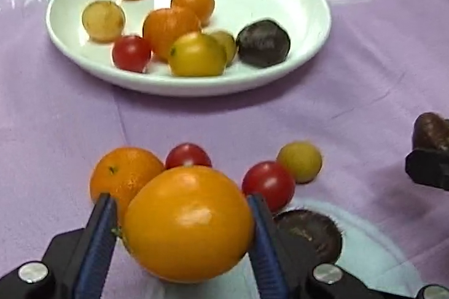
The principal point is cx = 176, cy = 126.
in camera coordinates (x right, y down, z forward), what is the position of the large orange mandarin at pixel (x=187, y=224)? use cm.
(0.2, 3.1, 9.6)
